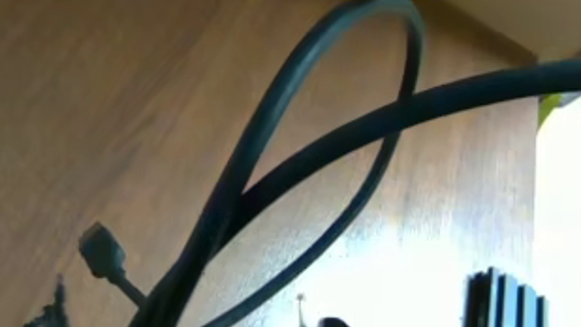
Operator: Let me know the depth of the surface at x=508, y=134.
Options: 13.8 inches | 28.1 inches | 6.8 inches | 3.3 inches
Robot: 28.1 inches
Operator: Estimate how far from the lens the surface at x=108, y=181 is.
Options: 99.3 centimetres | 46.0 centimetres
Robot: 46.0 centimetres
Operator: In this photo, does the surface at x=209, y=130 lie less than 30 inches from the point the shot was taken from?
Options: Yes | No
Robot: Yes
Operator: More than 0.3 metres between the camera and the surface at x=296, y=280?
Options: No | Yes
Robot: Yes
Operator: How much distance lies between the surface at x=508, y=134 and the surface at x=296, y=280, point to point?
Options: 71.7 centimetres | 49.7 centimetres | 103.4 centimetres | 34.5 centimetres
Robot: 34.5 centimetres
